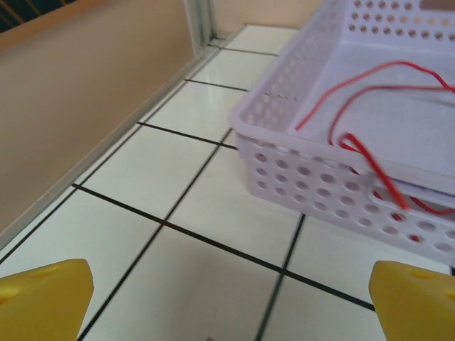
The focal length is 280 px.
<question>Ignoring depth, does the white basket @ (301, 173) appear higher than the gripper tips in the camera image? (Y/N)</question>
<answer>Y</answer>
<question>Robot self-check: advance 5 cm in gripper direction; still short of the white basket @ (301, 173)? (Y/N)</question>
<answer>Y</answer>
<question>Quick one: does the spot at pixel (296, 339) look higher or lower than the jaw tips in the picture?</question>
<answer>lower</answer>
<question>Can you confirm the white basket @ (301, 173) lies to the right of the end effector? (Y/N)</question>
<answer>Y</answer>
